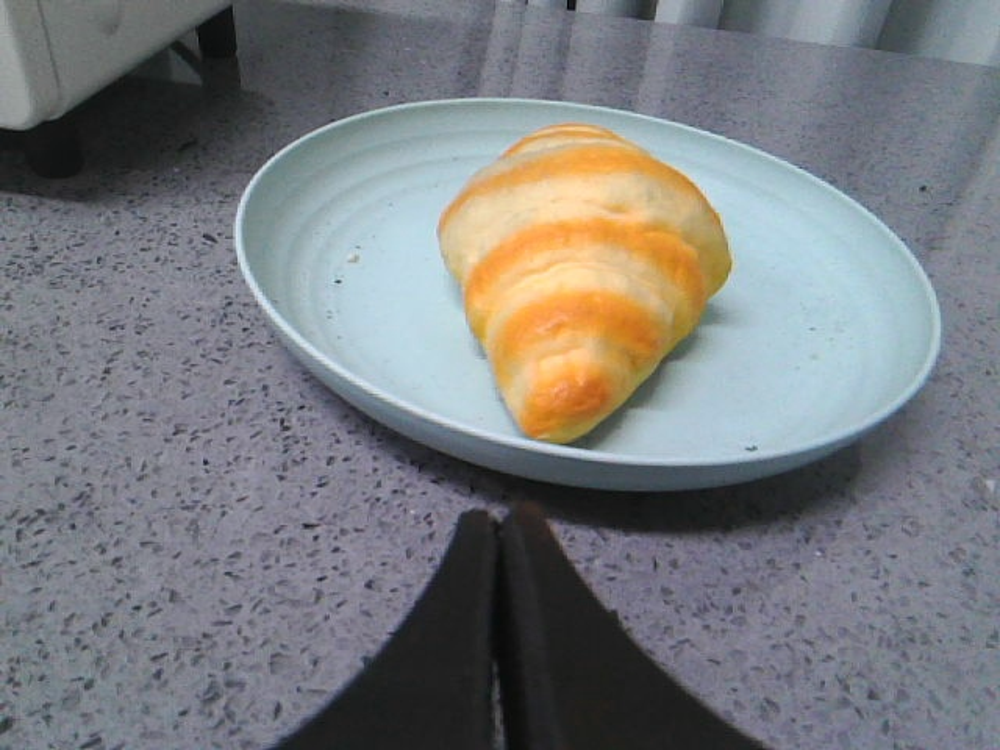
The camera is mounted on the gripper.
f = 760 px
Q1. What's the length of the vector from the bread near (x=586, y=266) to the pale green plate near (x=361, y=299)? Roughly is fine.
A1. Approximately 8 cm

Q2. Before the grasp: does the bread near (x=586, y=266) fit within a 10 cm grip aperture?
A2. Yes

